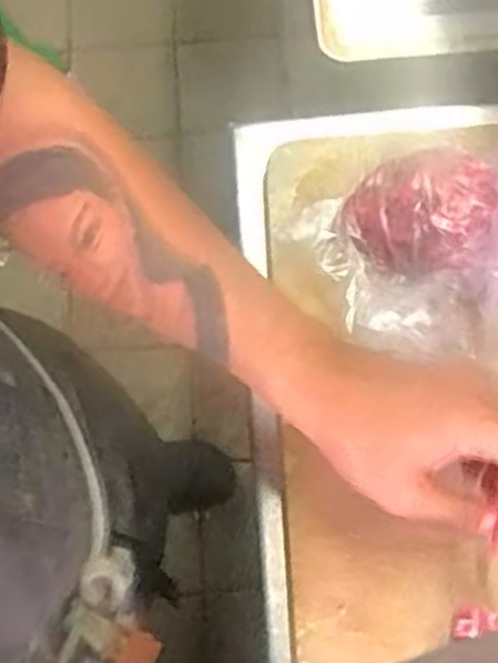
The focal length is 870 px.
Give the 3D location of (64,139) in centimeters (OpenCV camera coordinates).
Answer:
(-8.6, -9.0, 41.6)

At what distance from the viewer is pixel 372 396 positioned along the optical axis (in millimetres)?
435

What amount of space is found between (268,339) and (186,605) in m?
0.230

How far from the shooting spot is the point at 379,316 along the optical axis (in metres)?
0.478

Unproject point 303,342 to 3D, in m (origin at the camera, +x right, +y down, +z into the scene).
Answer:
(0.028, 0.006, 0.449)

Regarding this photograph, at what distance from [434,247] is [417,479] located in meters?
0.152

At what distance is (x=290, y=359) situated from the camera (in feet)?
1.453

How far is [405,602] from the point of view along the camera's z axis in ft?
1.576

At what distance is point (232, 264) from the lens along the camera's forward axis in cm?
45.4

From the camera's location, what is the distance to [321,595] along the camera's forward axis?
1.576 feet

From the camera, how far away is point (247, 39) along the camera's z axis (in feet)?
5.726

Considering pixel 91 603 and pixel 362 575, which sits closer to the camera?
pixel 91 603

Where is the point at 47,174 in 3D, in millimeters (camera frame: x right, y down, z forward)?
(-95, -74, 419)

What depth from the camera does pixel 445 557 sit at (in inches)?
19.27

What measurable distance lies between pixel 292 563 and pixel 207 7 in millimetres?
1525

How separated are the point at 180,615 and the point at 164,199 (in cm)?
28.9

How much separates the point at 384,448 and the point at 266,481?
11.3 cm

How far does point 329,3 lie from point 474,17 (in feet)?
0.371

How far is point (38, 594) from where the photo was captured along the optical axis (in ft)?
1.267
